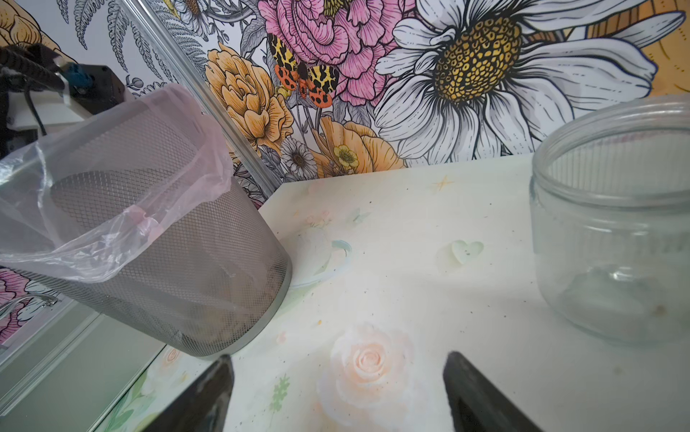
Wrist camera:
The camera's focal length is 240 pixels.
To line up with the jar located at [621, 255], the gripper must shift right.
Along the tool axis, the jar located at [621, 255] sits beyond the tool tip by 3.5 cm.
